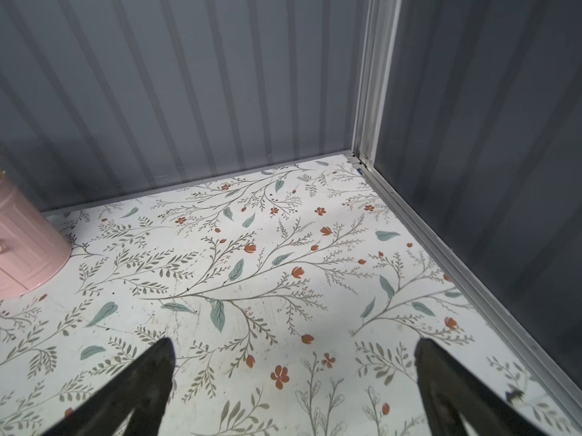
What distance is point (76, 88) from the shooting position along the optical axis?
1.154 ft

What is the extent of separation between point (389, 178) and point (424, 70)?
17.7 cm

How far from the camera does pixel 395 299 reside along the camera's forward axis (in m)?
0.26

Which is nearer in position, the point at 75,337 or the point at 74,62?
the point at 75,337

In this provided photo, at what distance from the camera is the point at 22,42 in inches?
12.17

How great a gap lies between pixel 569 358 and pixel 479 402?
0.912 feet

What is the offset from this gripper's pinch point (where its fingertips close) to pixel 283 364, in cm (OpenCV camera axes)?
(-0.8, 7.8, 13.5)

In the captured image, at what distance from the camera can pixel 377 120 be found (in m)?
0.46

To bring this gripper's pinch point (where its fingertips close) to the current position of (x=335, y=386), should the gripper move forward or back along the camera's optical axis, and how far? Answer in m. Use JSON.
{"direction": "forward", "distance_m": 0.120}

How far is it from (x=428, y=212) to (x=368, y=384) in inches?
10.01

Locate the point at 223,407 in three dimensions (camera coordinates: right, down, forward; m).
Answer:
(-0.056, 0.149, 0.211)

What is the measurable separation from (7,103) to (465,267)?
2.157 feet

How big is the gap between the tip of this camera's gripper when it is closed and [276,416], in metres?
0.15

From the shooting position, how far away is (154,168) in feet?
1.48

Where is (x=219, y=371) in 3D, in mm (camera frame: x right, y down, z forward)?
(-66, 133, 230)

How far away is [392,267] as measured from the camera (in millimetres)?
293

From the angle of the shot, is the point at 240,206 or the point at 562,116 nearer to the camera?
the point at 562,116

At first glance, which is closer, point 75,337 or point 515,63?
point 515,63

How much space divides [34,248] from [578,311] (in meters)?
0.57

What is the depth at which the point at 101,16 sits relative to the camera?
0.31 meters

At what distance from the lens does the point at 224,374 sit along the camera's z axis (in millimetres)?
228

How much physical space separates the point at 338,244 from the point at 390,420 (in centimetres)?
17.5

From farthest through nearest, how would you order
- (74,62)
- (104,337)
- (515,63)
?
1. (74,62)
2. (104,337)
3. (515,63)

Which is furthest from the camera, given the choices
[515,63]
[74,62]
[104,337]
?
[74,62]

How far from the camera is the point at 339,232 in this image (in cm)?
33.9

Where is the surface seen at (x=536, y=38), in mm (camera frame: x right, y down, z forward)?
(210, -144, 201)

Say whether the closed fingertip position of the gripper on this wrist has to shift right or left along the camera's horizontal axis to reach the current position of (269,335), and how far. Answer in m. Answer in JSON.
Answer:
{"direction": "left", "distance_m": 0.022}
